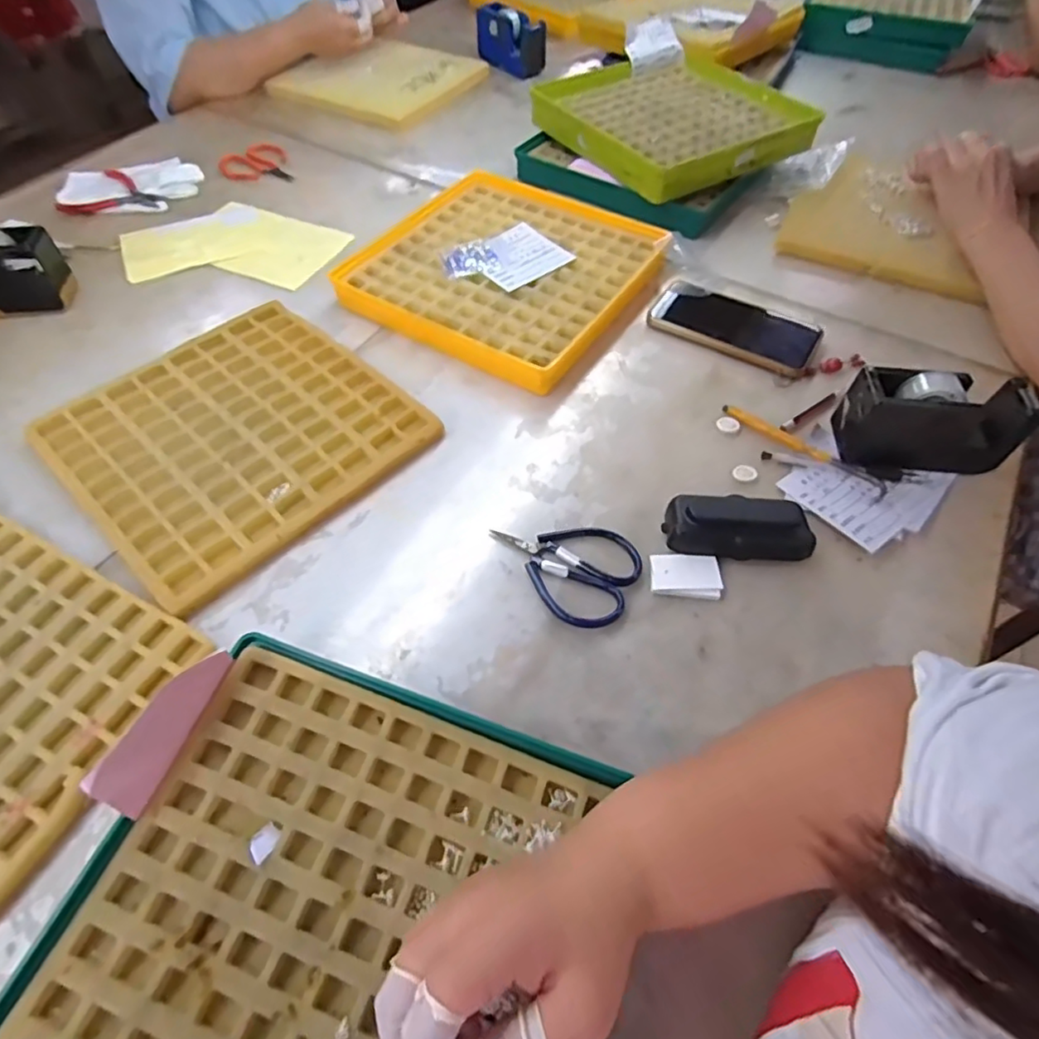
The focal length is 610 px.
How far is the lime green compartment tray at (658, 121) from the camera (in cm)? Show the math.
Edge pixels: (530, 92), (823, 116)
Real span ~ 39.6 cm
Span in the image = sqrt((823 - 530)**2 + (116 - 92)**2) = 294 px
Depth = focal length * real span / span in the image = 610 * 39.6 / 294 = 82.2 cm
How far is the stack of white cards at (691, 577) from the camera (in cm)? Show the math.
Edge pixels: (650, 573), (722, 579)
Real span ~ 5.4 cm
Span in the image = sqrt((722 - 650)**2 + (579 - 573)**2) = 72 px
Depth = focal length * real span / span in the image = 610 * 5.4 / 72 = 45.8 cm
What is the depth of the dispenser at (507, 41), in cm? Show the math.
Edge pixels: (512, 8), (512, 76)
Real span ~ 11.7 cm
Span in the image = 76 - 8 = 68 px
Depth = focal length * real span / span in the image = 610 * 11.7 / 68 = 105.0 cm
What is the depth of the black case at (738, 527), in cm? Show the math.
Edge pixels: (661, 530), (813, 533)
Real span ~ 11.8 cm
Span in the image = sqrt((813 - 661)**2 + (533 - 530)**2) = 152 px
Depth = focal length * real span / span in the image = 610 * 11.8 / 152 = 47.4 cm
